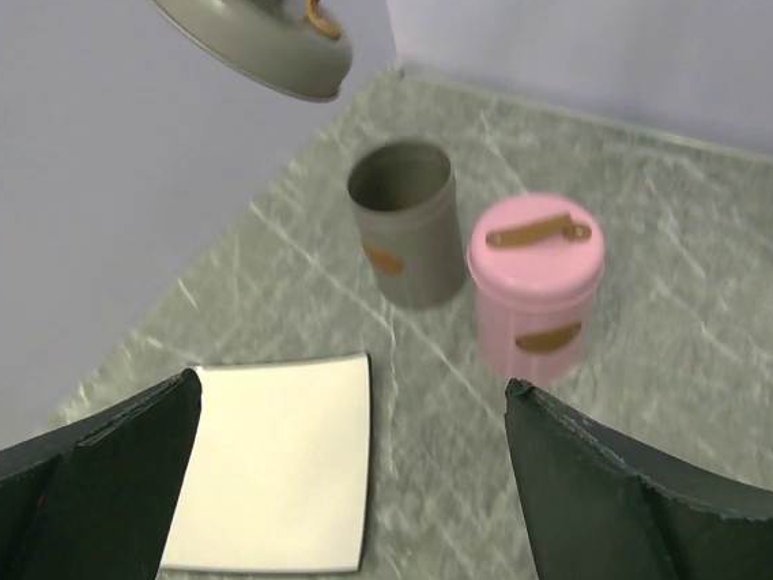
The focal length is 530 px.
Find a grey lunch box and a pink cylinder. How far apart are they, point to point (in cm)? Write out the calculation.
Grey lunch box: pixel (404, 223), depth ≈ 48.9 cm
Pink cylinder: pixel (536, 281), depth ≈ 40.4 cm
Offset in the image plane ≈ 11.2 cm
Depth offset = 48.9 − 40.4 = 8.5 cm
Distance = √(offset in the image plane² + depth offset²) = √(11.2² + 8.5²) = 14.1 cm
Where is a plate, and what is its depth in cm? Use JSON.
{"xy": [281, 464], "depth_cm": 52.9}
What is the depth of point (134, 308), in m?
0.680
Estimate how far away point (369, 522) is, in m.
0.494
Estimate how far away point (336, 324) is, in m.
0.621
